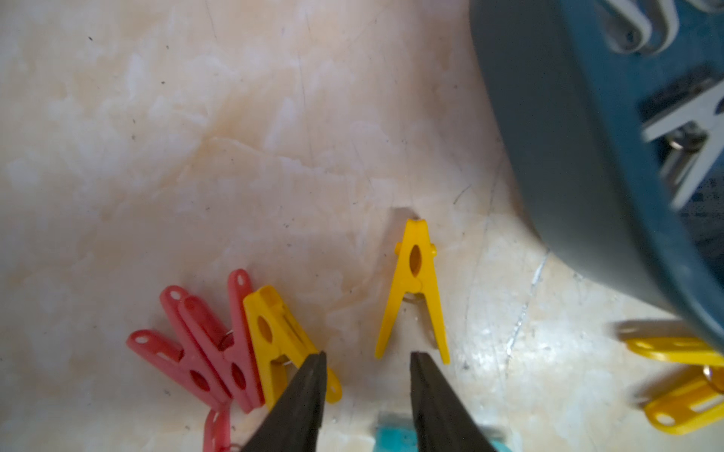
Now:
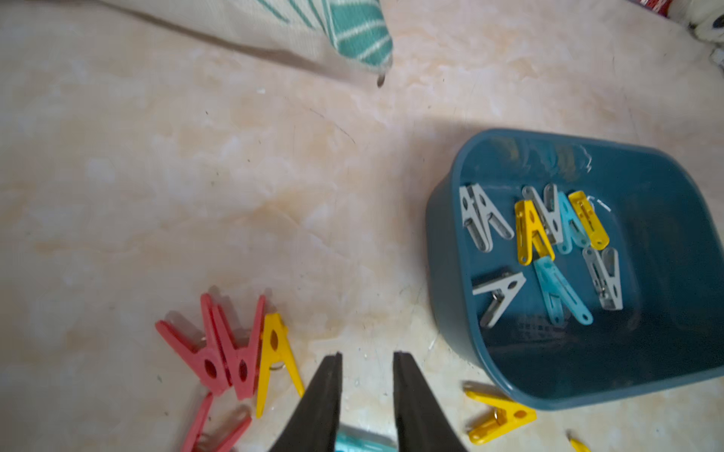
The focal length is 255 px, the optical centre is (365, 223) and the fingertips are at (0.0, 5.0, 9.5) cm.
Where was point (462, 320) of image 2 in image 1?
[608, 212]
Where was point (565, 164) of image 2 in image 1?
out of view
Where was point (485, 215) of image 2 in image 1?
out of view
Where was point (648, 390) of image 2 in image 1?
out of view
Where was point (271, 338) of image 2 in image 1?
[260, 327]
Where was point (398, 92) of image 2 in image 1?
out of view
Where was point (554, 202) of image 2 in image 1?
out of view
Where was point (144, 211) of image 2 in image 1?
[79, 205]
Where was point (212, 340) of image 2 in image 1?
[190, 346]
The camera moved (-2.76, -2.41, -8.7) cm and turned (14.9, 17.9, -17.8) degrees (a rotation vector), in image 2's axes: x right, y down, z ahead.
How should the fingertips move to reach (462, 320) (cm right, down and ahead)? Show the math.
Same point in image 1: (608, 212)
Lens distortion: small, but non-square pixels can throw off triangulation
Depth ≈ 14.8 cm
Right of the camera ≈ 5.6 cm
Down from the camera ≈ 5.3 cm
Offset = (right, down, depth) - fingertips = (5.6, 5.3, 14.8) - (0.0, 5.0, 9.5) = (5.6, 0.3, 5.3) cm
Between the fingers? no
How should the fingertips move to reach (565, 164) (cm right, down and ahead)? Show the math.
Same point in image 1: out of view, so can't triangulate
Depth ≈ 22.8 cm
Right of the camera ≈ 17.8 cm
Down from the camera ≈ -4.9 cm
Offset = (right, down, depth) - fingertips = (17.8, -4.9, 22.8) - (0.0, 5.0, 9.5) = (17.8, -9.9, 13.3) cm
Between the fingers? no
